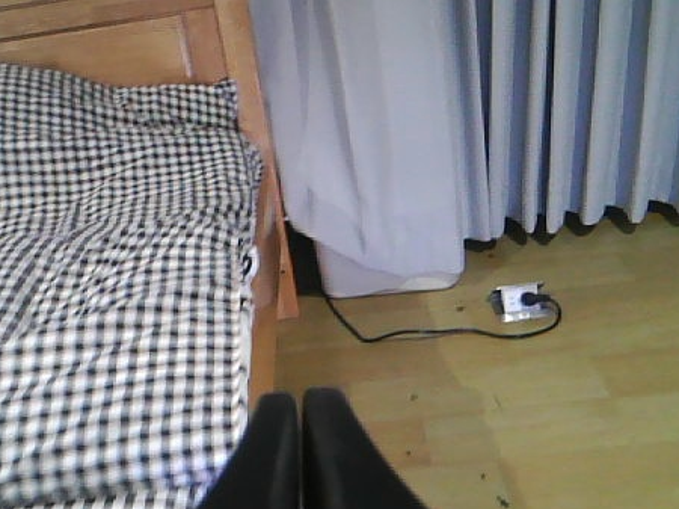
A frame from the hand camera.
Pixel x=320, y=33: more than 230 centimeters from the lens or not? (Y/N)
N
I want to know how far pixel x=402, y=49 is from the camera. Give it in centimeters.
159.4 centimeters
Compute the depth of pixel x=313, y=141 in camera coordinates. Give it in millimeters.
1659 millimeters
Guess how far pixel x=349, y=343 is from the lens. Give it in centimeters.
169.4 centimeters
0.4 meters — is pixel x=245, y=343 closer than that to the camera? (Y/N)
N
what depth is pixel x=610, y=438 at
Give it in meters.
1.385 meters
